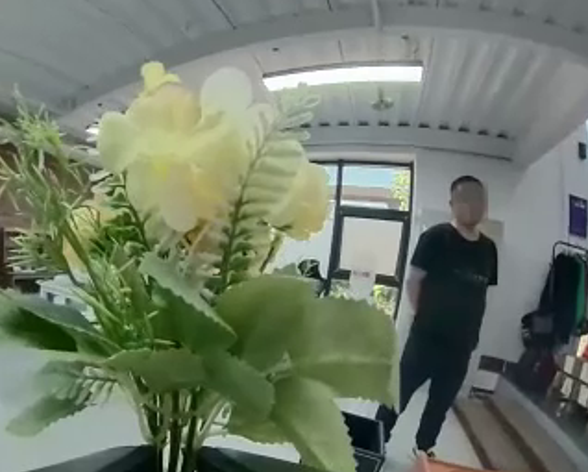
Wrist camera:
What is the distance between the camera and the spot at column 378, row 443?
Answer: 29 centimeters
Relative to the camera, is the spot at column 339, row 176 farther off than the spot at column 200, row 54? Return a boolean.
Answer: true
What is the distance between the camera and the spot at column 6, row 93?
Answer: 194 centimeters
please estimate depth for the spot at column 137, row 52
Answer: 214 centimeters
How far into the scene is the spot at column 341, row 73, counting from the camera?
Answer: 212 centimeters
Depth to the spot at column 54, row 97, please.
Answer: 241 centimeters
